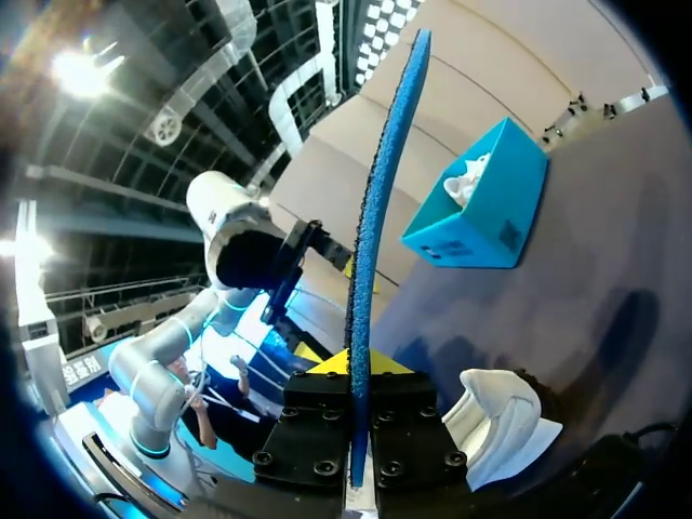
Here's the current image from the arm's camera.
The depth of point column 257, row 331 is 1.68 meters.
For point column 268, row 98 versus point column 455, row 225, closer to the camera is point column 455, row 225.
Of point column 238, row 96 and point column 391, row 322, the more distant from the viewpoint is point column 238, row 96.
The scene depth at point column 309, row 176 is 1.79 meters.
The camera is separated from point column 397, row 356 by 0.55 meters.
Point column 397, row 356 lies at a distance from point column 257, row 331 of about 1.50 meters.
From point column 309, row 176 to point column 238, row 96 it is 3.30 meters.
